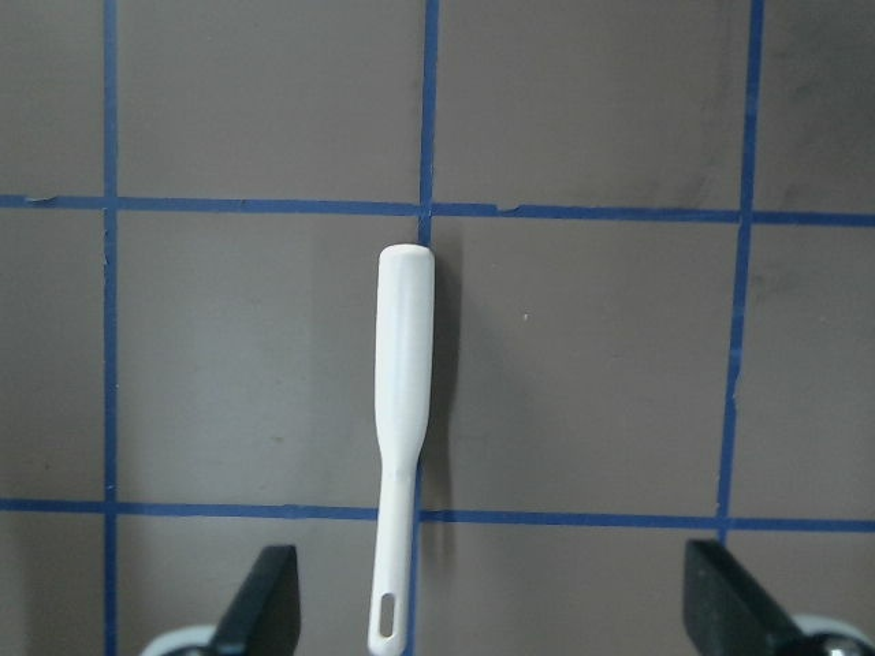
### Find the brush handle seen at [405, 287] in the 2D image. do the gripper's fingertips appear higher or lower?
lower

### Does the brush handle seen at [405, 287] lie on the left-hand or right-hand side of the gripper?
left

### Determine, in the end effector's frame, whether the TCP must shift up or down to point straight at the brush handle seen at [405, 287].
up

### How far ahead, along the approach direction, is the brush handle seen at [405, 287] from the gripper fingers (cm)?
27.7 cm

